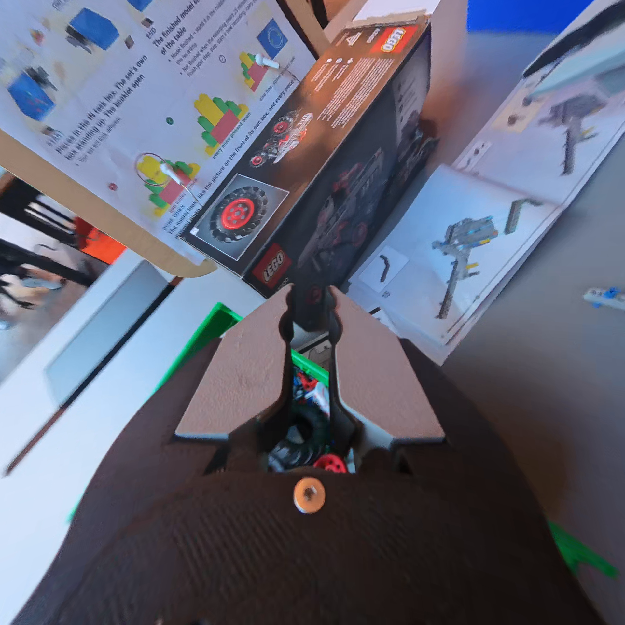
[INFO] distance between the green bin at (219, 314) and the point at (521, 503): 23.0 cm
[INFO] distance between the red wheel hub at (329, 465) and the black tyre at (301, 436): 3.6 cm
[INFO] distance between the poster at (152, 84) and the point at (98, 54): 4.1 cm
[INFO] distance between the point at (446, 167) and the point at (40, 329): 253.7 cm
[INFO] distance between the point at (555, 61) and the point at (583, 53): 6.8 cm
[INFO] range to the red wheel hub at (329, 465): 23.5 cm
